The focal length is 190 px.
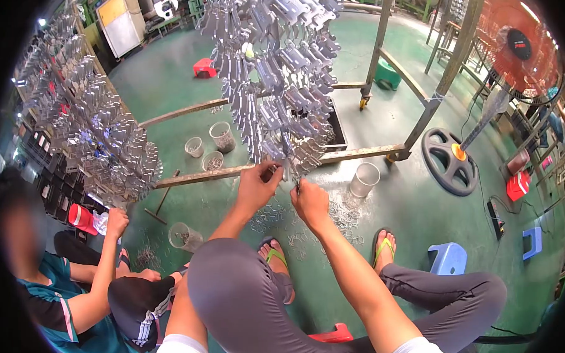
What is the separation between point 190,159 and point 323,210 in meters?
0.826

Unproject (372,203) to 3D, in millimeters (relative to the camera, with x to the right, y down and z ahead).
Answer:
(396, 122, 779)

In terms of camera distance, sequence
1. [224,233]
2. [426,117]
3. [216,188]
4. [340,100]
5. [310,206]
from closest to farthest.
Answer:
[224,233], [310,206], [426,117], [216,188], [340,100]

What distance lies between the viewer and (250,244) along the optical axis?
719 mm

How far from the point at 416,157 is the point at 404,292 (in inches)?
30.21

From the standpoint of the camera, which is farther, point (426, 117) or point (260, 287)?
point (426, 117)

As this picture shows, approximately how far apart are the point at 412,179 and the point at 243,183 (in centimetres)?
83.9

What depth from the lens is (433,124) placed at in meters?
0.954

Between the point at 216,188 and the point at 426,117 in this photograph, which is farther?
the point at 216,188

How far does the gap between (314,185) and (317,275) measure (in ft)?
1.273

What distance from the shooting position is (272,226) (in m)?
0.769

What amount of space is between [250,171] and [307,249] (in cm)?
45.4

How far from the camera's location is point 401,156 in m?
0.769

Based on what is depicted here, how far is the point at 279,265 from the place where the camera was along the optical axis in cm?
62.1

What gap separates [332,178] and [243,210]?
559mm

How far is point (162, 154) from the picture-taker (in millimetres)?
1012

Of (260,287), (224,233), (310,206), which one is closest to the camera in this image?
(260,287)

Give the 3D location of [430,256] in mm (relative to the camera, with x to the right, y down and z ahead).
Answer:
(664, 368, 620)

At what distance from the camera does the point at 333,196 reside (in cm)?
81.3

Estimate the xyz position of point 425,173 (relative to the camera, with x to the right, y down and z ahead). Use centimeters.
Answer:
(75.9, -1.3, 82.0)

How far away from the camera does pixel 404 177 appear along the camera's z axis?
826 millimetres

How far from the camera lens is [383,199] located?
77.9cm

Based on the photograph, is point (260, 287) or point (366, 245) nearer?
point (260, 287)
